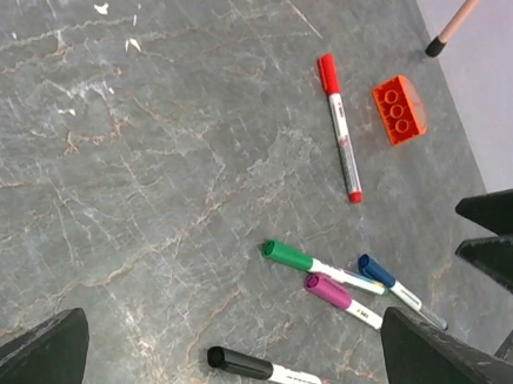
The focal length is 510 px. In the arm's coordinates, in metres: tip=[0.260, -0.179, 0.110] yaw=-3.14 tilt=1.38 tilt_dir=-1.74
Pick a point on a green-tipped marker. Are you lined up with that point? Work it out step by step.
Green-tipped marker: pixel (275, 250)
Where the gripper would land if it went straight down: (73, 375)
Gap right in the image ≈ 0.120 m
Gap up in the image ≈ 0.096 m
Image right, in the arm's axes = (cos(yaw), sin(yaw)) = (cos(-3.14), sin(-3.14)) = (-1.000, -0.002)
Image up, in the arm's axes = (-sin(yaw), cos(yaw)) = (0.002, -1.000)
Move = gap right * image right + gap up * image up = 0.120 * (-1.000, -0.002) + 0.096 * (0.002, -1.000) = (-0.120, -0.096) m
Target = tip + move = (0.260, -0.179) + (-0.120, -0.096) = (0.140, -0.275) m
Distance to move = sqrt((-0.120)^2 + (-0.096)^2) = 0.154 m
Lined up (within 0.02 m)? 0.154 >= 0.02, so no
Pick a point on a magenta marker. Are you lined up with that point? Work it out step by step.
Magenta marker: pixel (325, 288)
Where the gripper would land if it went straight down: (73, 375)
Gap right in the image ≈ 0.170 m
Gap up in the image ≈ 0.084 m
Image right, in the arm's axes = (cos(yaw), sin(yaw)) = (cos(-3.14), sin(-3.14)) = (-1.000, -0.002)
Image up, in the arm's axes = (-sin(yaw), cos(yaw)) = (0.002, -1.000)
Move = gap right * image right + gap up * image up = 0.170 * (-1.000, -0.002) + 0.084 * (0.002, -1.000) = (-0.170, -0.084) m
Target = tip + move = (0.260, -0.179) + (-0.170, -0.084) = (0.090, -0.263) m
Distance to move = sqrt((-0.170)^2 + (-0.084)^2) = 0.190 m
Lined up (within 0.02 m)? 0.190 >= 0.02, so no
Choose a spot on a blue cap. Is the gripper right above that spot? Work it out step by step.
Blue cap: pixel (373, 270)
Where the gripper would land if it went straight down: (73, 375)
Gap right in the image ≈ 0.238 m
Gap up in the image ≈ 0.119 m
Image right, in the arm's axes = (cos(yaw), sin(yaw)) = (cos(-3.14), sin(-3.14)) = (-1.000, -0.002)
Image up, in the arm's axes = (-sin(yaw), cos(yaw)) = (0.002, -1.000)
Move = gap right * image right + gap up * image up = 0.238 * (-1.000, -0.002) + 0.119 * (0.002, -1.000) = (-0.238, -0.119) m
Target = tip + move = (0.260, -0.179) + (-0.238, -0.119) = (0.022, -0.298) m
Distance to move = sqrt((-0.238)^2 + (-0.119)^2) = 0.266 m
Lined up (within 0.02 m)? 0.266 >= 0.02, so no
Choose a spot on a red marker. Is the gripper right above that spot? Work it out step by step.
Red marker: pixel (327, 71)
Where the gripper would land if it went straight down: (73, 375)
Gap right in the image ≈ 0.190 m
Gap up in the image ≈ 0.295 m
Image right, in the arm's axes = (cos(yaw), sin(yaw)) = (cos(-3.14), sin(-3.14)) = (-1.000, -0.002)
Image up, in the arm's axes = (-sin(yaw), cos(yaw)) = (0.002, -1.000)
Move = gap right * image right + gap up * image up = 0.190 * (-1.000, -0.002) + 0.295 * (0.002, -1.000) = (-0.189, -0.295) m
Target = tip + move = (0.260, -0.179) + (-0.189, -0.295) = (0.071, -0.474) m
Distance to move = sqrt((-0.189)^2 + (-0.295)^2) = 0.350 m
Lined up (within 0.02 m)? 0.350 >= 0.02, so no
